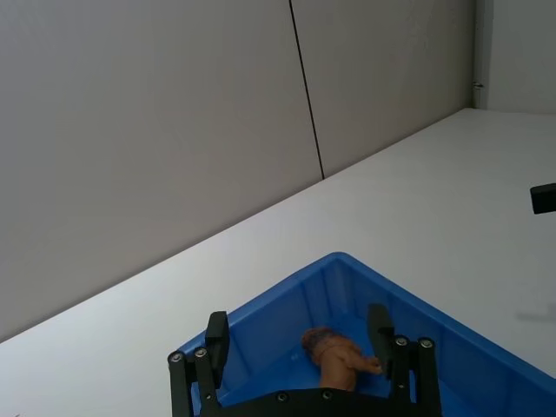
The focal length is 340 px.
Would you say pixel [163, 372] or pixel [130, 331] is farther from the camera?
Pixel [130, 331]
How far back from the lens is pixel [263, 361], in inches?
11.7 inches
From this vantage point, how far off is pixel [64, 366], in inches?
14.2 inches
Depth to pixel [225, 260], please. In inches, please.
18.6 inches
